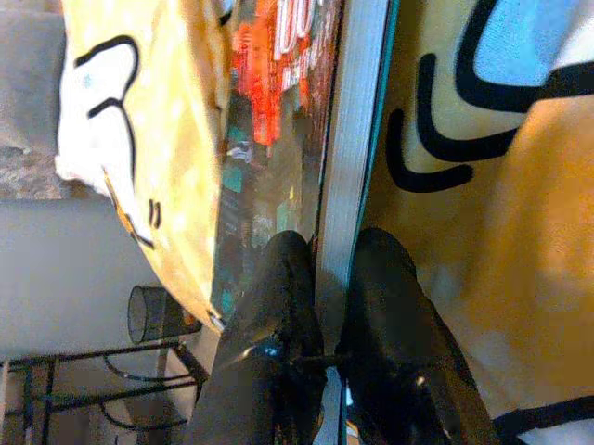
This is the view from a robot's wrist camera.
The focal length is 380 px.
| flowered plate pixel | Not in this picture |
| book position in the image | (278,111) |
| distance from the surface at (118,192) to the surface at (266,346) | 27.0 cm |
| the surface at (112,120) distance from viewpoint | 26.5 cm |
